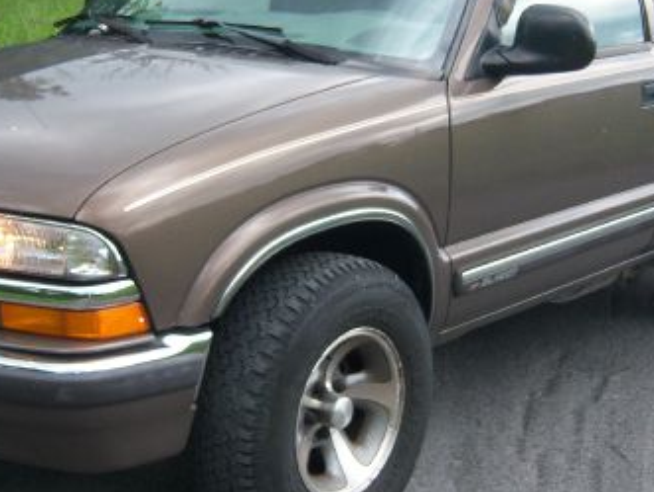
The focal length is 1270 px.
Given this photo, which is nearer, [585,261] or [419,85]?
[419,85]

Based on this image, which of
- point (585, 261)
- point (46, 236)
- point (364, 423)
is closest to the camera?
point (46, 236)

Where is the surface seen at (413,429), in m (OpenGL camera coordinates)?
(0.25, -0.53, -3.67)

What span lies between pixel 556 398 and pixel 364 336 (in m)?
1.48

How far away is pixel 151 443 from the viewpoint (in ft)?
9.91

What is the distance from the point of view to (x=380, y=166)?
353 cm

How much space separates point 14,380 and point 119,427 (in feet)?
0.87

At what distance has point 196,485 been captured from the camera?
327 centimetres

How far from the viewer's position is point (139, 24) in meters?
4.31

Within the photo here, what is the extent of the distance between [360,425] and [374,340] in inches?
11.6

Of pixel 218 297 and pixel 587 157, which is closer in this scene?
pixel 218 297

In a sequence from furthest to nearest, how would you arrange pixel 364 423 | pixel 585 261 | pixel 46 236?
pixel 585 261
pixel 364 423
pixel 46 236

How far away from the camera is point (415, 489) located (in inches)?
154

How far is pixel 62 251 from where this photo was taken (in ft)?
9.54

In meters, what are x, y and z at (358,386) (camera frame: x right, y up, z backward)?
(0.09, -0.39, -3.57)

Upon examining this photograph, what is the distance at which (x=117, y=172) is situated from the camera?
300 cm

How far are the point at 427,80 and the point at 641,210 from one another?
126 cm

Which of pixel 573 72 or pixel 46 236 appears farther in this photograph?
pixel 573 72

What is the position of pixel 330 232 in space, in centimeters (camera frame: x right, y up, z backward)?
(1, 4, -357)

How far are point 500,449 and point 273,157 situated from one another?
151cm

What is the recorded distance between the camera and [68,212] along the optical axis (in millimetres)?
2901

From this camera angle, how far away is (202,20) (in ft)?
13.6

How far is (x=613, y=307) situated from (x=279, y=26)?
259 cm
